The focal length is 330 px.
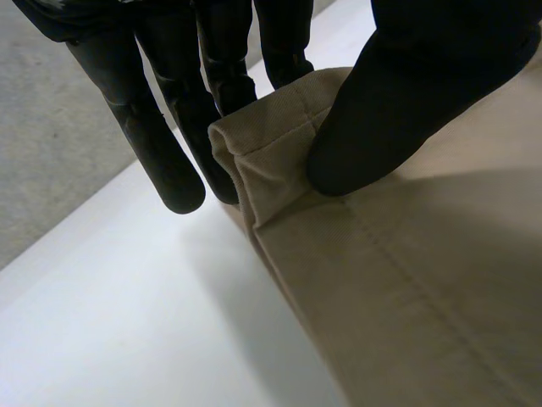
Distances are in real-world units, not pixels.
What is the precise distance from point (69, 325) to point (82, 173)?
1.024 feet

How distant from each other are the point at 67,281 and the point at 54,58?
12.60 inches

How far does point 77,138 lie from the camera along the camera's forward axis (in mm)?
500

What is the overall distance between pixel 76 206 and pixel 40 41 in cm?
23.8

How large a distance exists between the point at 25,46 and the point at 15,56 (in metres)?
0.019

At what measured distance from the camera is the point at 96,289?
296 mm

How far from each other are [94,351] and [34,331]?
10.9 centimetres

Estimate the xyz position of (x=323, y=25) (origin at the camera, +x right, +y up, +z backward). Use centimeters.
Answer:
(9.0, 31.2, -57.1)

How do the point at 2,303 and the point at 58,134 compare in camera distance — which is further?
the point at 58,134

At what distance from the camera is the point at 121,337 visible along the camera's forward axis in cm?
23.3

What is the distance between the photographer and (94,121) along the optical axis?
505mm

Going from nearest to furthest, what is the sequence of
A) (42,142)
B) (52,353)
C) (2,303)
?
(52,353) < (2,303) < (42,142)

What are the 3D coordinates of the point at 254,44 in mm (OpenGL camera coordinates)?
(-31, 293, -599)

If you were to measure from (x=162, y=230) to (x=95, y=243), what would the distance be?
0.117 meters

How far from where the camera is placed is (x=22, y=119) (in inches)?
18.11

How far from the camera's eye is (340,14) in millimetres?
572

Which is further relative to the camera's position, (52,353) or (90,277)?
(90,277)

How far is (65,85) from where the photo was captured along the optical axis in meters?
0.475

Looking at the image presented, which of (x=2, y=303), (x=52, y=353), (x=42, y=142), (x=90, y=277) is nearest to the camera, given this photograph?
(x=52, y=353)

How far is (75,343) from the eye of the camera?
25.1 cm

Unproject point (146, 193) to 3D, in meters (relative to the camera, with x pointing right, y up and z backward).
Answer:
(-0.156, 0.016, -0.411)

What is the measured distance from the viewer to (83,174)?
51.8 cm

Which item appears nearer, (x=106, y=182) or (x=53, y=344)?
(x=53, y=344)
